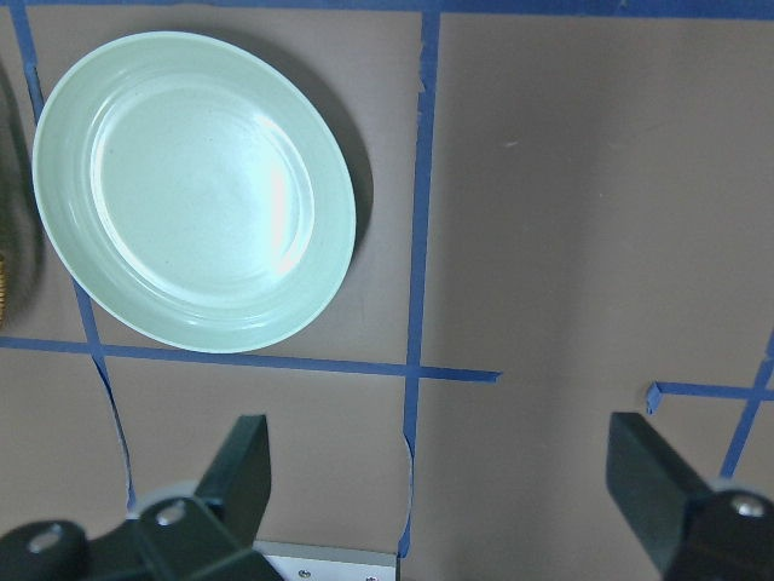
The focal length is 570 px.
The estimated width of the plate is 19.7 cm.
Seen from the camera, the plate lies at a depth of 35.8 cm.
